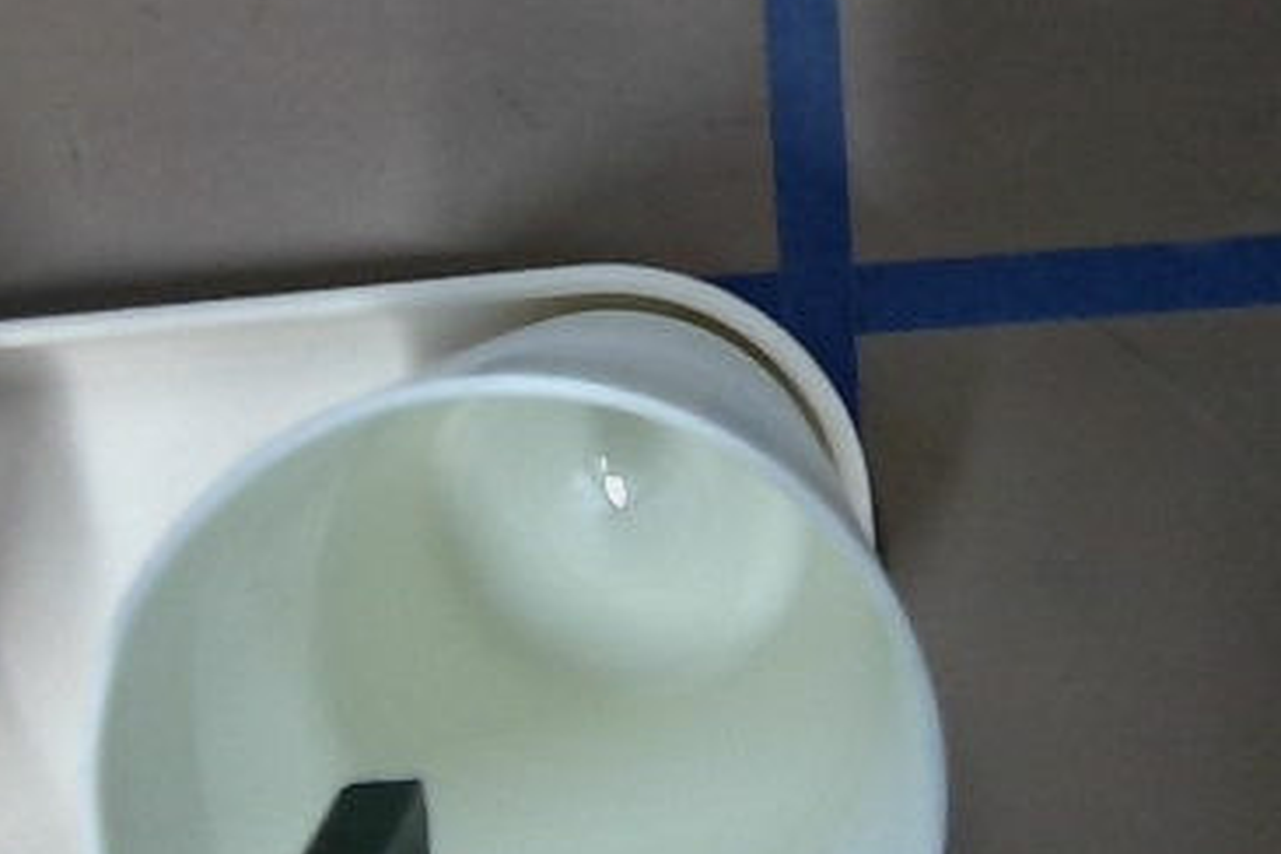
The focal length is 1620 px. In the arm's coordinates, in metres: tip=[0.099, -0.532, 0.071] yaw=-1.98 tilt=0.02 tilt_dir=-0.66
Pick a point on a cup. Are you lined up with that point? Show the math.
Cup: at (561, 582)
Spot straight below the gripper: (902, 586)
Error right in the picture ≈ -0.049 m
Error up in the picture ≈ 0.003 m
Picture right, in the arm's axes = (cos(yaw), sin(yaw)) = (cos(-1.98), sin(-1.98)) = (-0.398, -0.917)
Picture up, in the arm's axes = (-sin(yaw), cos(yaw)) = (0.917, -0.398)
Move = error right × picture right + error up × picture up = -0.049 × (-0.398, -0.917) + 0.003 × (0.917, -0.398) = (0.022, 0.044) m
Target = tip + move = (0.099, -0.532) + (0.022, 0.044) = (0.121, -0.488) m
Length of the move = √(0.022² + 0.044²) = 0.049 m
Lined up (within 0.02 m)? 0.049 ≥ 0.02, so no
